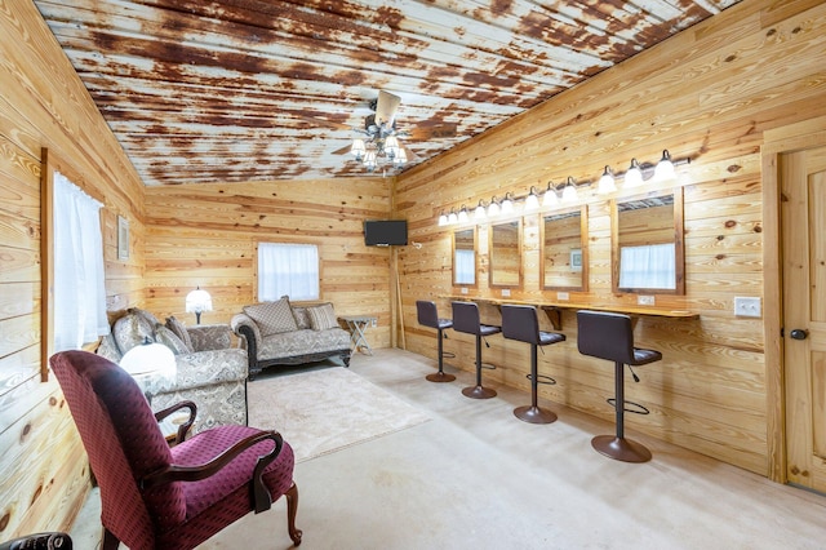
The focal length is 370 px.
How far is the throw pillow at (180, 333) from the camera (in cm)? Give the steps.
Opposite edges: (165, 320), (194, 351)
True size ≈ 41.9 cm
Apparent size = √((194 - 165)² + (351 - 320)²) = 42 px
Depth = focal length × true size / apparent size = 370 × 41.9 / 42 = 369.1 cm
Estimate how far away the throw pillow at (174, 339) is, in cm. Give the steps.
Opposite edges: (156, 328), (191, 353)
True size ≈ 35.5 cm
Apparent size = √((191 - 156)² + (353 - 328)²) = 43 px
Depth = focal length × true size / apparent size = 370 × 35.5 / 43 = 305.5 cm
